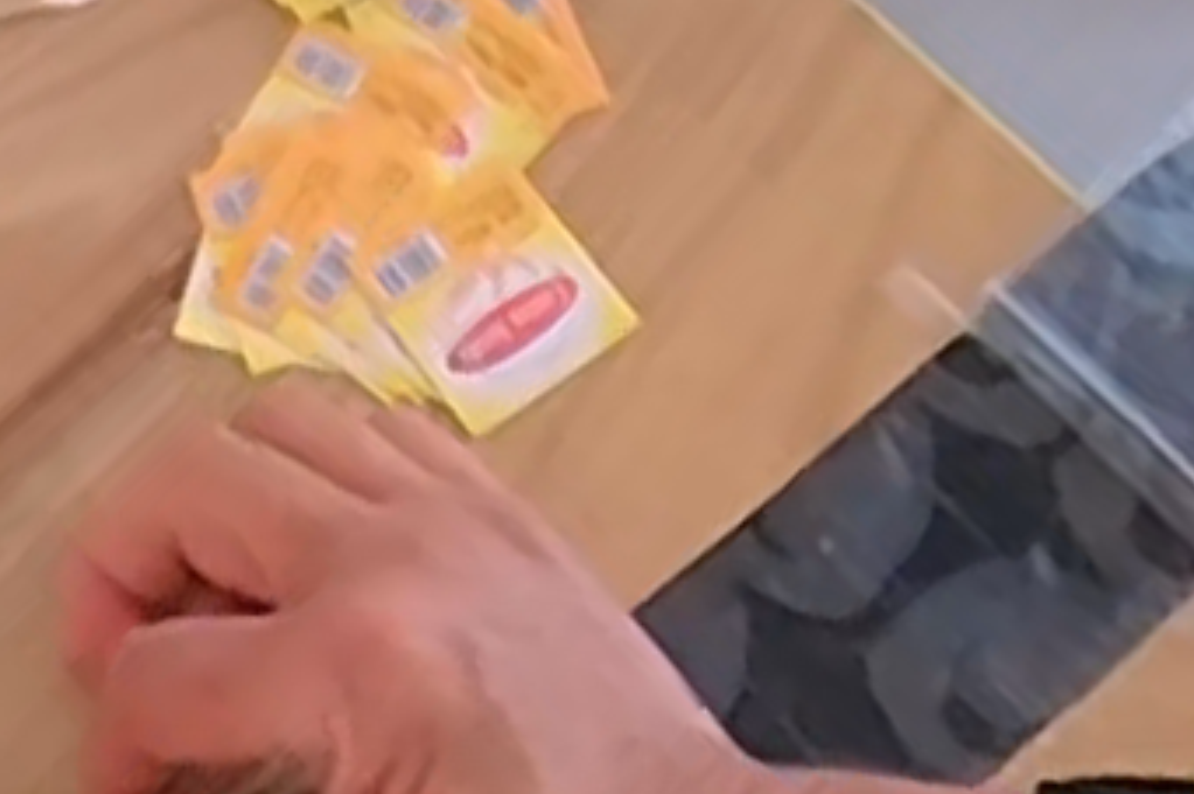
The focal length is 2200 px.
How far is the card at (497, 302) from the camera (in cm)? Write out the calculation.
Edges: (426, 207), (561, 384)
Real size ≈ 4.3 cm
Size in pixels = sqrt((561 - 426)^2 + (384 - 207)^2) = 223 px
Distance = focal length * real size / size in pixels = 2200 * 4.3 / 223 = 42.4 cm
